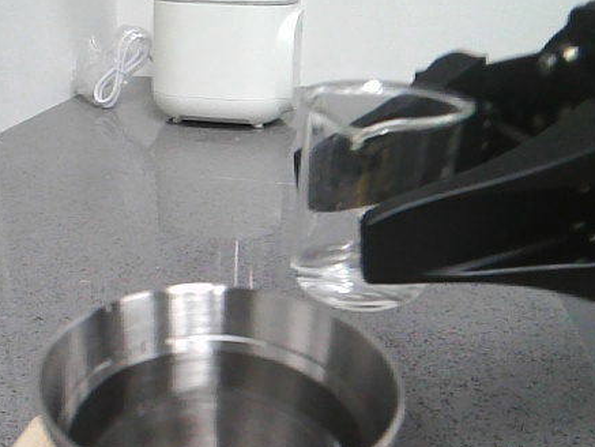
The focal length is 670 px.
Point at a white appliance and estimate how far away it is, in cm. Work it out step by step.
Position in the image: (226, 38)
Edge pixels: (153, 55), (298, 55)
Size in the image = 298 - 153 = 145 px
Actual size: about 20.5 cm
Distance = focal length * actual size / size in the image = 670 * 20.5 / 145 = 94.7 cm
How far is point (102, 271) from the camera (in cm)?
53.2
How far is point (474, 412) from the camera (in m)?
0.382
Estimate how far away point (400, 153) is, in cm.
17.8
